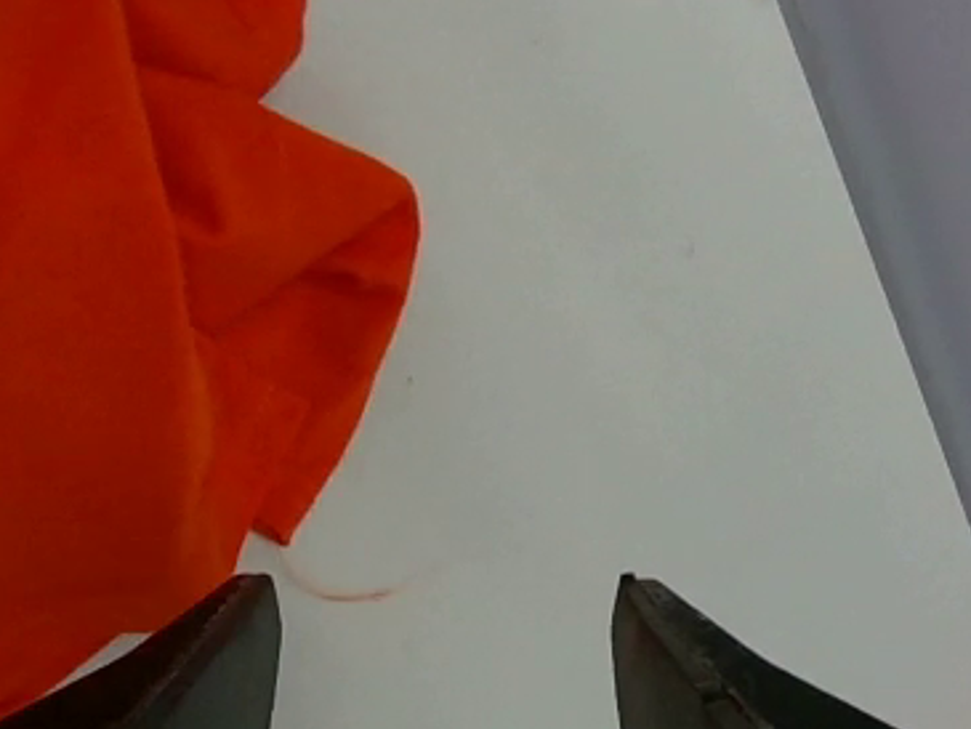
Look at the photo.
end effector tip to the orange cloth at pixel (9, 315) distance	121 mm
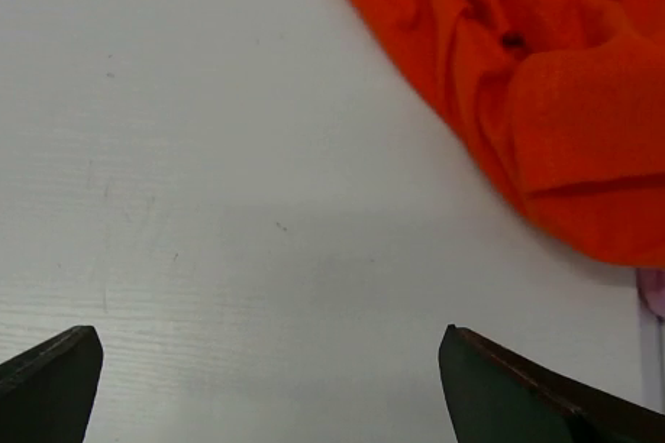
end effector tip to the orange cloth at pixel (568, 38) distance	217 mm
